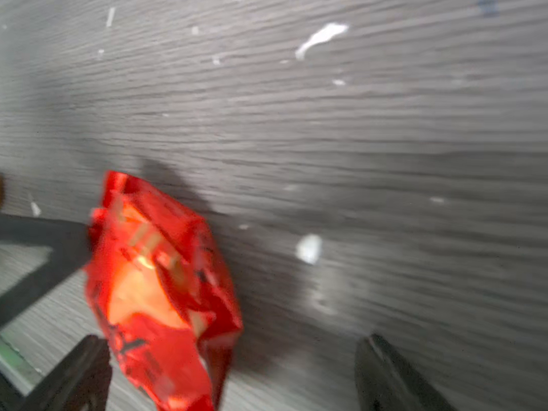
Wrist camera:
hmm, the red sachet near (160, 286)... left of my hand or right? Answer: left
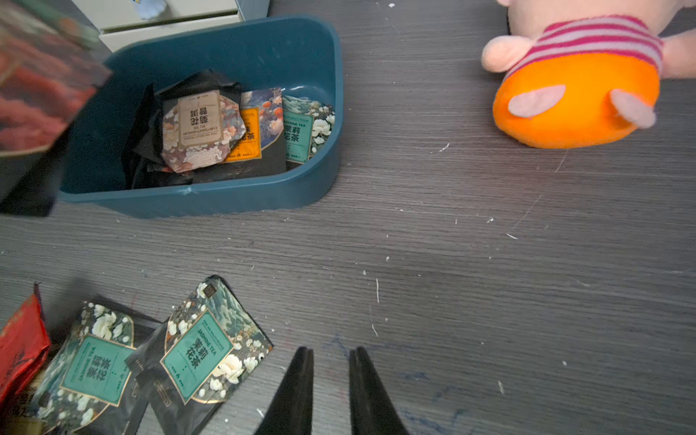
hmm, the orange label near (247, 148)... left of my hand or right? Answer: left
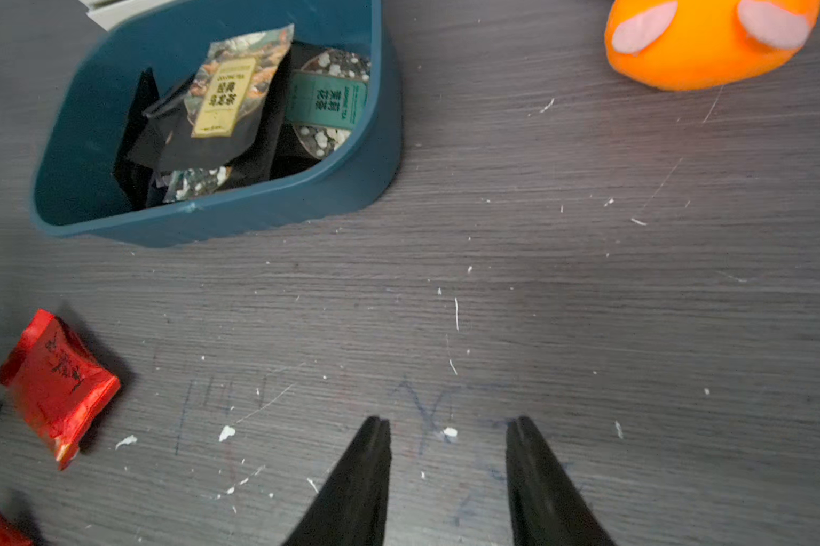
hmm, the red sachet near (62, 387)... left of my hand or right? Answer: left
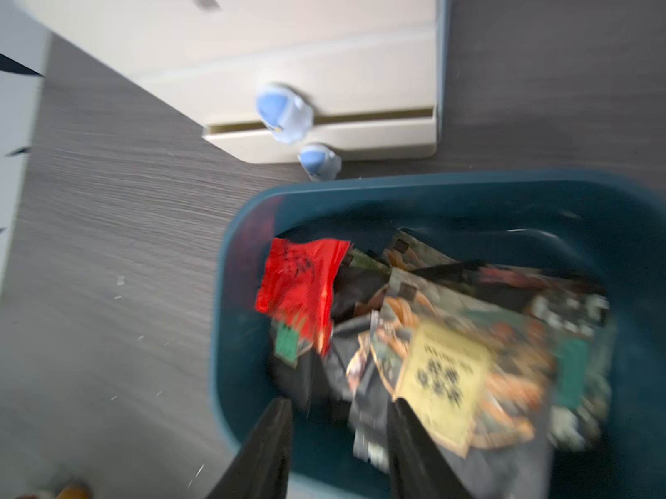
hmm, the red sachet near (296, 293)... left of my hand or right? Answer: left
